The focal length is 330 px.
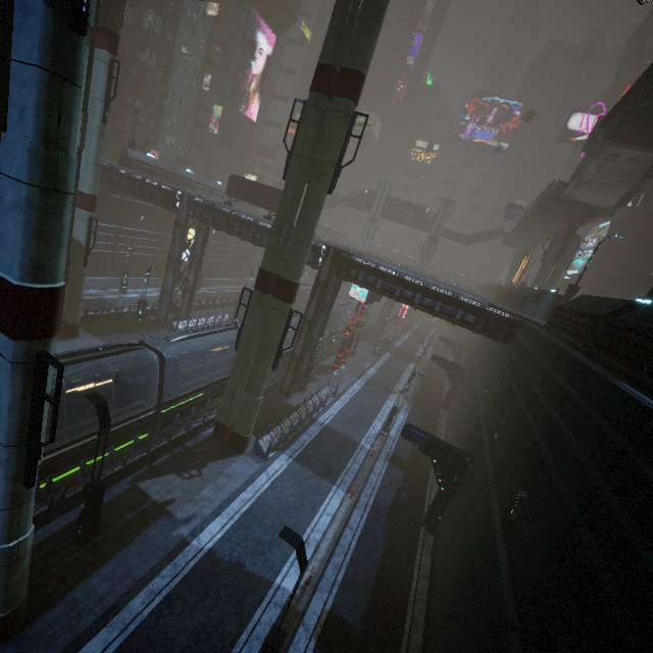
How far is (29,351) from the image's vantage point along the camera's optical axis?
641 centimetres

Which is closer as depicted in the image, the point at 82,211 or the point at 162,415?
the point at 162,415

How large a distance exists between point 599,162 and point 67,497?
41.4 metres

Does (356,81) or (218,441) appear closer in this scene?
(356,81)

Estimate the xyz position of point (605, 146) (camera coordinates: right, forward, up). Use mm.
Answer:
(22502, 26328, 14522)

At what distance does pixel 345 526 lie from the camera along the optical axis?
52.8 ft

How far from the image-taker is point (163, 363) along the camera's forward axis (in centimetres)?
1642

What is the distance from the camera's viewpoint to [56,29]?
498cm

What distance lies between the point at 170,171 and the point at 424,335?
172ft

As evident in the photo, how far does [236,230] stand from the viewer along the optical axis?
25.2 metres

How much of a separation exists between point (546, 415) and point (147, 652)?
14.0 metres

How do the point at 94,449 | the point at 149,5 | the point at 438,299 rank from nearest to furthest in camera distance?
the point at 94,449 → the point at 438,299 → the point at 149,5

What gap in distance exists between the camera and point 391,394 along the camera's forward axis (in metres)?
33.2

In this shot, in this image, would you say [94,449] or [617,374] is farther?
[94,449]

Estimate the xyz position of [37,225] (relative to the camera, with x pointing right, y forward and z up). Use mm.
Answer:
(-5080, 5734, 1765)

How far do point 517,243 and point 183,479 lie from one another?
2829 inches

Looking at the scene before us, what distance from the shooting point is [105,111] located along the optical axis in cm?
1936

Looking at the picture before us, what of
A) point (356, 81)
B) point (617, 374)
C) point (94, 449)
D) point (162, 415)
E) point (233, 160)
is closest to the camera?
point (617, 374)

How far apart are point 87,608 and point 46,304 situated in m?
10.0

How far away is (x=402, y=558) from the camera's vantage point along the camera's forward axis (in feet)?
50.7

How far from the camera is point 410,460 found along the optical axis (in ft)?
76.4

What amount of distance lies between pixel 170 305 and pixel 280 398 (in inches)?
565

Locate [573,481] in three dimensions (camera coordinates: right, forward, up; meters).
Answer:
(5.70, 7.52, -3.56)
